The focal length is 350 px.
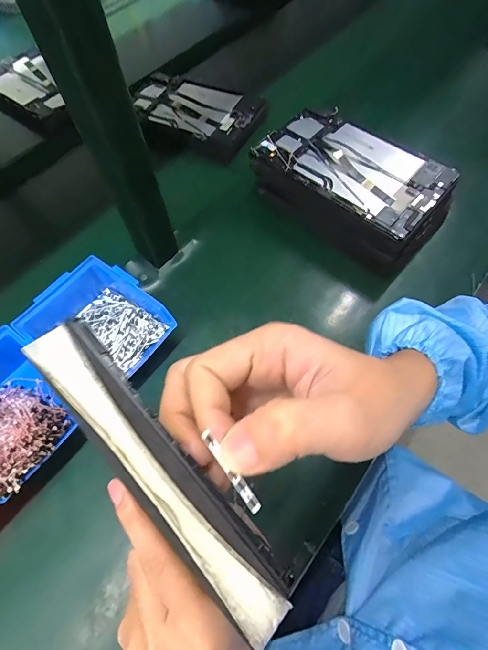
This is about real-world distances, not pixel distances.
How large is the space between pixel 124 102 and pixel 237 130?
33.5 centimetres

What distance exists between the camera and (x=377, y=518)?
45.2cm

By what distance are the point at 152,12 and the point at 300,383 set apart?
1387 mm

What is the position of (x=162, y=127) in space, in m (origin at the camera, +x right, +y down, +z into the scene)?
(-0.145, -0.351, 0.630)

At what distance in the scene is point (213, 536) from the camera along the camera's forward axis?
0.453 ft

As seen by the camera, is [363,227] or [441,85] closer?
[363,227]

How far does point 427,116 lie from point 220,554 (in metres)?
0.930

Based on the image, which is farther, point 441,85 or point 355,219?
point 441,85

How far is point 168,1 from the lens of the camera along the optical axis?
1049mm

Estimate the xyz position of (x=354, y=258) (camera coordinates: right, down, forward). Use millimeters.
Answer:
(153, -91, 490)

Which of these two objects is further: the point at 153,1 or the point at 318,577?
the point at 153,1

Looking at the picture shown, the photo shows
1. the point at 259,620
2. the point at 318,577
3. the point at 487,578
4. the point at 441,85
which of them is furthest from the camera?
the point at 441,85

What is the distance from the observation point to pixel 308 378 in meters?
0.164

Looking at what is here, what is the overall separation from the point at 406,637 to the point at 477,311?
27.5 centimetres

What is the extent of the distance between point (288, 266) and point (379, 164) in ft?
0.608

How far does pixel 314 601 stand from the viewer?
0.411 m

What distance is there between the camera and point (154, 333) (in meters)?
0.424

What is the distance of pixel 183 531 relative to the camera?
0.447ft

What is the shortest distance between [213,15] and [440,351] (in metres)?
1.210

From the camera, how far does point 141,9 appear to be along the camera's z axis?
110.3 centimetres

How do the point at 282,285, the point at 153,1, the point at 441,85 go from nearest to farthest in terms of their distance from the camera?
the point at 282,285 < the point at 441,85 < the point at 153,1

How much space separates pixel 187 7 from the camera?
40.79 inches

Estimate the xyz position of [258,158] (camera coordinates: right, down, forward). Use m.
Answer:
(0.019, -0.231, 0.490)
